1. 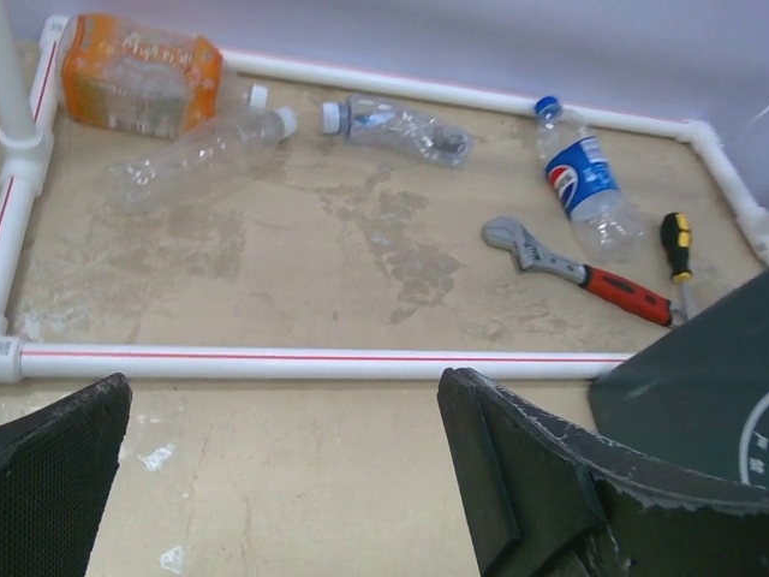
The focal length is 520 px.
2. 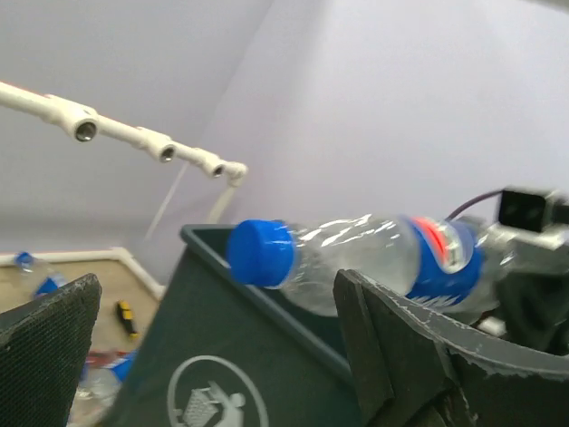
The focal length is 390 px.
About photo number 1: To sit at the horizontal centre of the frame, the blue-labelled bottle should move left.
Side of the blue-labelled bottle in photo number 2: right.
